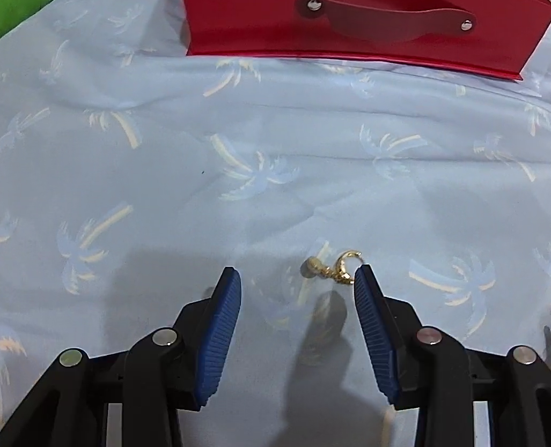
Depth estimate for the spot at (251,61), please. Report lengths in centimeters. 22.0
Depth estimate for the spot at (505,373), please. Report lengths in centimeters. 6.3
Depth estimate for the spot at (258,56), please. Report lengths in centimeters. 22.8
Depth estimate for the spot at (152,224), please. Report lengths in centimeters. 15.3
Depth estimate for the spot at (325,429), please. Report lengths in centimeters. 10.9
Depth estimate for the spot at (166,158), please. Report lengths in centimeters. 17.4
